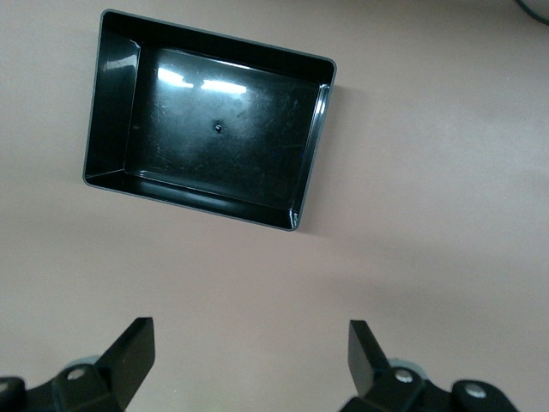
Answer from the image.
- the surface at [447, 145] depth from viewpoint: 0.54 meters
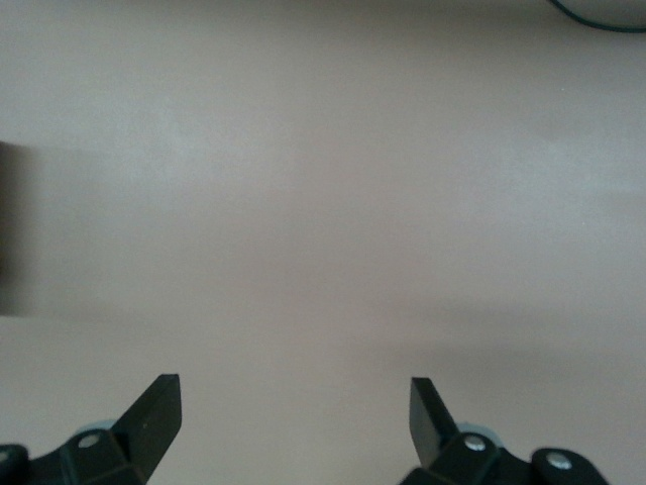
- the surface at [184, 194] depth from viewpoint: 0.56 meters
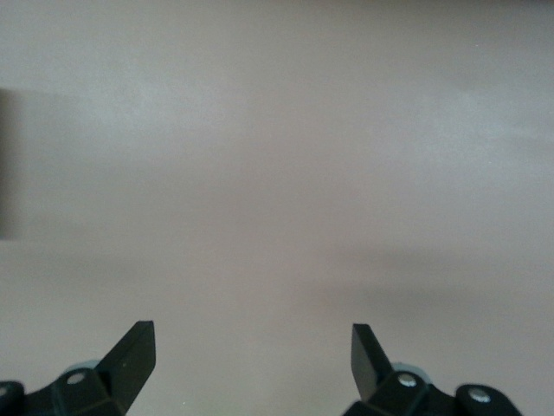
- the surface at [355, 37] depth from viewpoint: 0.54 meters
